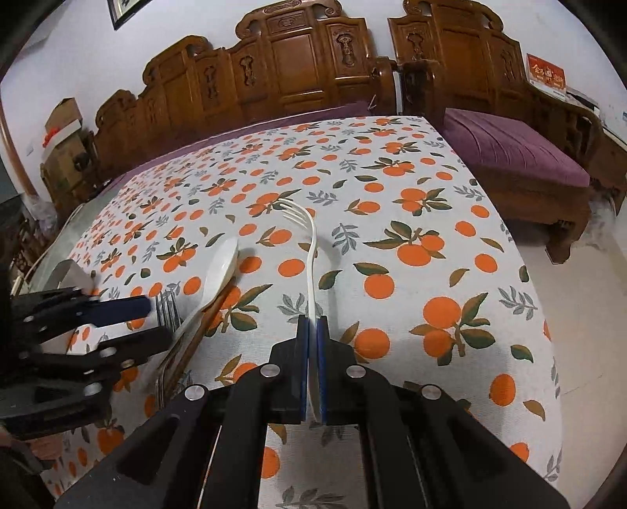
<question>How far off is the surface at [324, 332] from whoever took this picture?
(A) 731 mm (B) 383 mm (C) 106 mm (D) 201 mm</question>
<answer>(C) 106 mm</answer>
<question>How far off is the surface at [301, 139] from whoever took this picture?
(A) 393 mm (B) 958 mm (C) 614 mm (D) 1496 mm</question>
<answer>(A) 393 mm</answer>
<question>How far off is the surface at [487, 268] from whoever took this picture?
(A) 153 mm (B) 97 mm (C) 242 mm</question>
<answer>(A) 153 mm</answer>
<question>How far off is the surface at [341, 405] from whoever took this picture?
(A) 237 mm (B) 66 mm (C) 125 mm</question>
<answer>(B) 66 mm</answer>
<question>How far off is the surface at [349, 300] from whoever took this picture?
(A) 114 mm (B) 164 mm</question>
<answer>(B) 164 mm</answer>
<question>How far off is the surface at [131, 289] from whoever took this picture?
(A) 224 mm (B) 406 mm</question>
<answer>(A) 224 mm</answer>
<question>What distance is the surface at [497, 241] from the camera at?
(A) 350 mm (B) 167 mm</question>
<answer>(B) 167 mm</answer>
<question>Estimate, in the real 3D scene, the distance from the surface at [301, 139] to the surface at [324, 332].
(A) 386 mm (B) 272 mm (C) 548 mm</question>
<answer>(A) 386 mm</answer>
